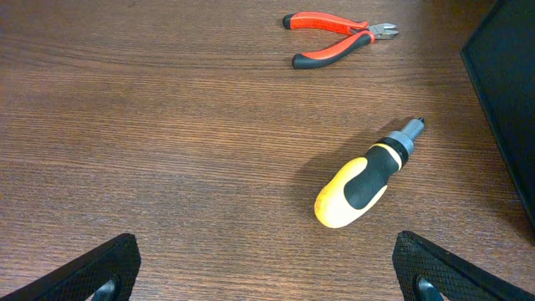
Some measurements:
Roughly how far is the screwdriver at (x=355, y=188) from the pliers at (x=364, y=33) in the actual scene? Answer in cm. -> roughly 16.4 cm
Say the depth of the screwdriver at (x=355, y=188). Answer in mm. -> roughly 163 mm
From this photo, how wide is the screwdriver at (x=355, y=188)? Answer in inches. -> roughly 0.9 in
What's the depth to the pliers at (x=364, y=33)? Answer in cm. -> roughly 25.2 cm
